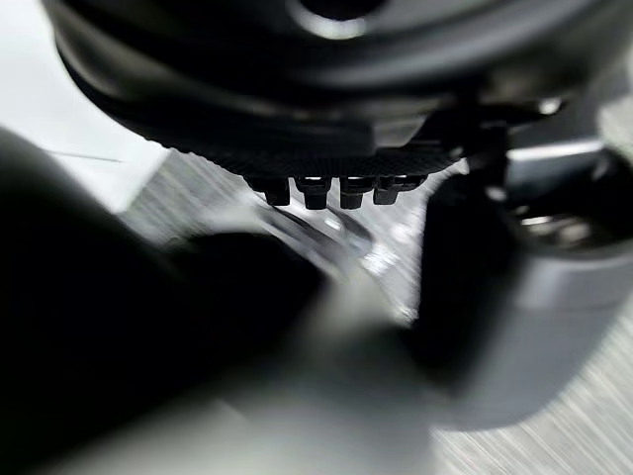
(1) Not the pixel distance, the real one: how far is point (557, 107) from point (480, 399) in centimetres?
Solution: Around 5.9cm.
(2) Point (384, 225) is how far from point (157, 181) in centimetres?
Solution: Around 48.6cm.
(3) Estimate the distance between the camera and point (384, 225). Report lengths in centimetres.
Solution: Around 61.2cm.
(4) Give me the range from the camera to point (135, 189). Report lengths in centimetres.
Solution: Around 62.5cm.
(5) Estimate the camera's range to point (257, 164). Report lengths in centimetres.
Solution: Around 7.6cm.
(6) Estimate depth: point (480, 399). Report lengths in centimetres.
Solution: Around 6.6cm.
